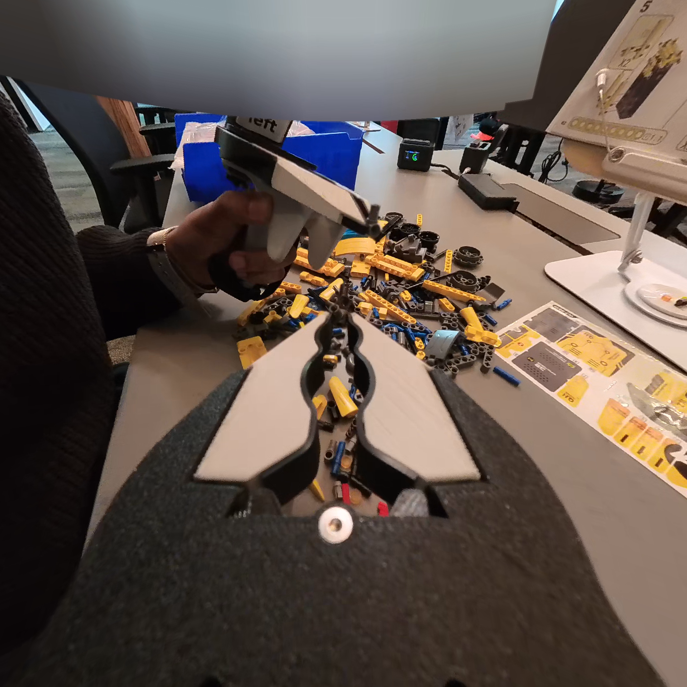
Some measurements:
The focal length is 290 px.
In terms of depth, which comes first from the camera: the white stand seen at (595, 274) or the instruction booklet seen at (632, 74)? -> instruction booklet
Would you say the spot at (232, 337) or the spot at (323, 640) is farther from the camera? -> spot at (232, 337)
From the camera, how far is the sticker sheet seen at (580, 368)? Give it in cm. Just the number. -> 27.0
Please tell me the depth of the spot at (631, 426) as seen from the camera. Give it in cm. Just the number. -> 23.0
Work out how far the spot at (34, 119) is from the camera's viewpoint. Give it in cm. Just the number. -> 334.3
